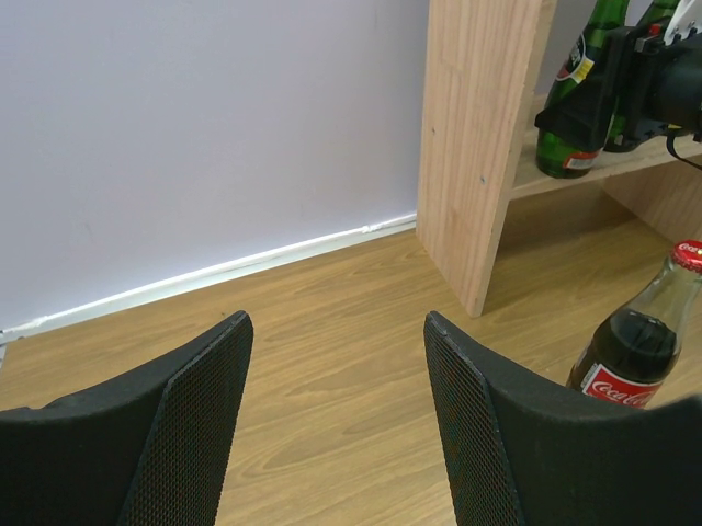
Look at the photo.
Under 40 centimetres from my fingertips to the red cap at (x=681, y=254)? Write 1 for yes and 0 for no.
1
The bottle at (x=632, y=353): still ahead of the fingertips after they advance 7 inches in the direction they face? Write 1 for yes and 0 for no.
0
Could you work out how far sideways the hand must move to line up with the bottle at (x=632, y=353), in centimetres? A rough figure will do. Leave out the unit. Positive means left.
-22
